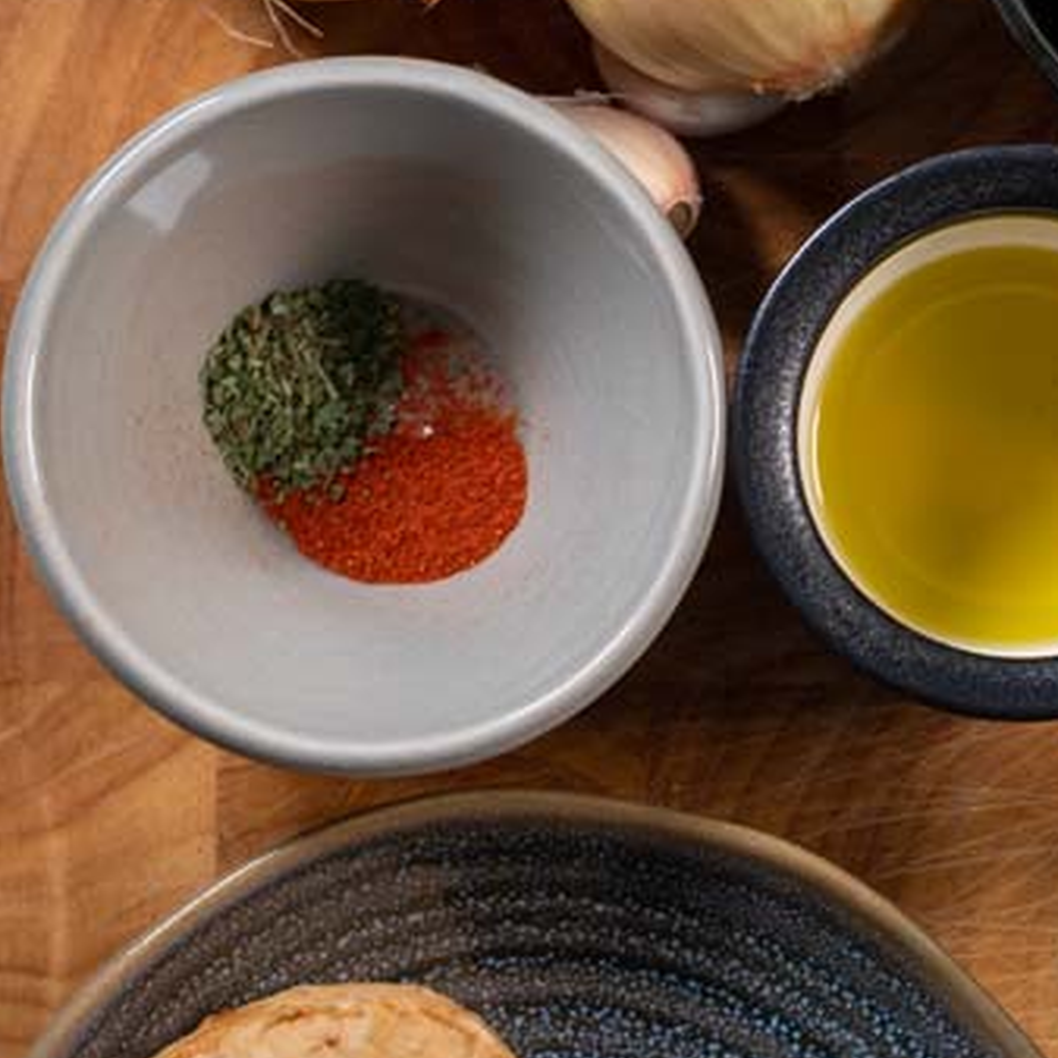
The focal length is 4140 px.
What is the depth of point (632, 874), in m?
0.749
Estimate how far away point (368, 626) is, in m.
0.749
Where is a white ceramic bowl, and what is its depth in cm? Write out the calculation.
Location: (447, 249)
Edges: (7, 375), (723, 444)
Apparent size = √((723 − 7)² + (444 − 375)²) = 719 px
True size ≈ 12.7 cm
Depth = focal length × true size / apparent size = 4140 × 12.7 / 719 = 73.1 cm
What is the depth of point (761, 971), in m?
0.752
